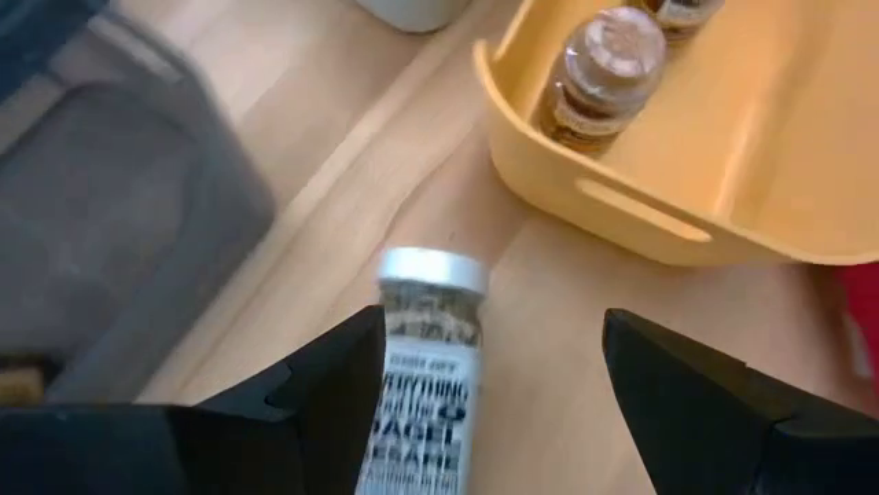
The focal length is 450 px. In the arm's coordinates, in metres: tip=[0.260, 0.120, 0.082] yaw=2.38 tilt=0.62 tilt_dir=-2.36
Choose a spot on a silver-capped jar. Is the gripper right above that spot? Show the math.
Silver-capped jar: pixel (426, 370)
Going straight down, the gripper lands at: (472, 341)
Gap right in the image ≈ -0.015 m
Gap up in the image ≈ -0.009 m
Image right, in the arm's axes = (cos(yaw), sin(yaw)) = (cos(2.38), sin(2.38)) = (-0.724, 0.690)
Image up, in the arm's axes = (-sin(yaw), cos(yaw)) = (-0.690, -0.724)
Move = gap right × image right + gap up × image up = -0.015 × (-0.724, 0.690) + (-0.009) × (-0.690, -0.724) = (0.017, -0.004) m
Goal = tip + move = (0.260, 0.120) + (0.017, -0.004) = (0.277, 0.116) m
Length of the move = √(0.017² + (-0.004)²) = 0.017 m
Lined up (within 0.02 m)? 0.017 < 0.02, so yes
